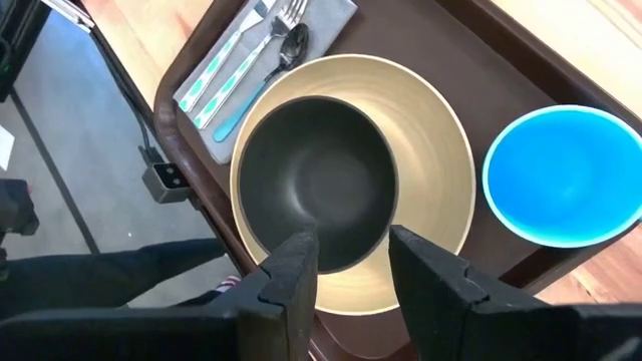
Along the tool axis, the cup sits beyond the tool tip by 6.0in.
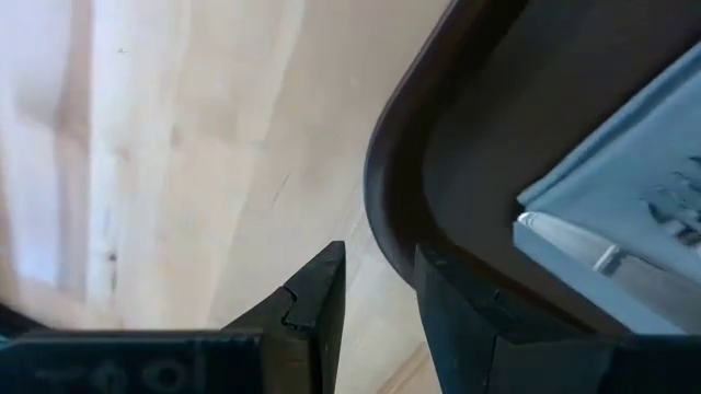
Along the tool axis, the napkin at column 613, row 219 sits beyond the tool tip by 1.5in.
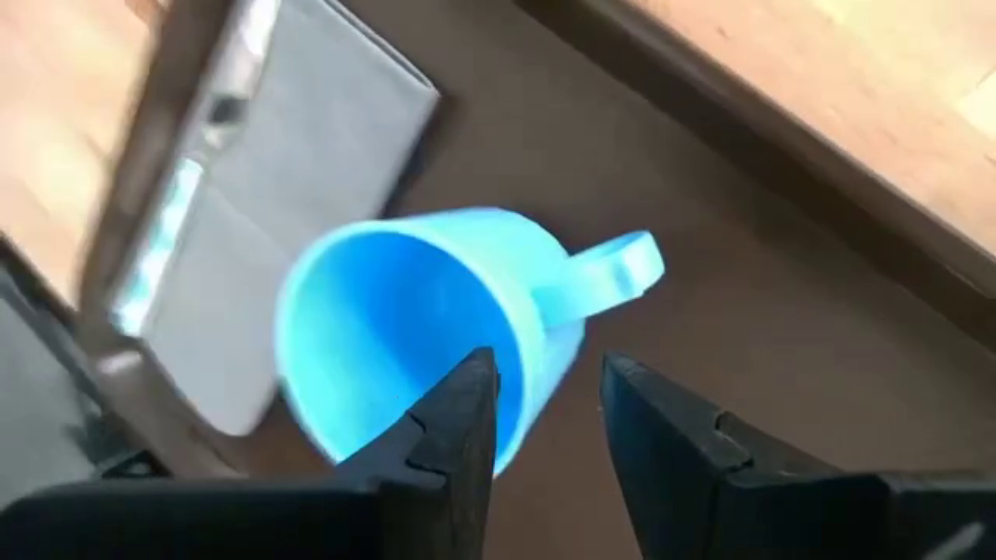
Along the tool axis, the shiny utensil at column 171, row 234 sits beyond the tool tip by 7.2in.
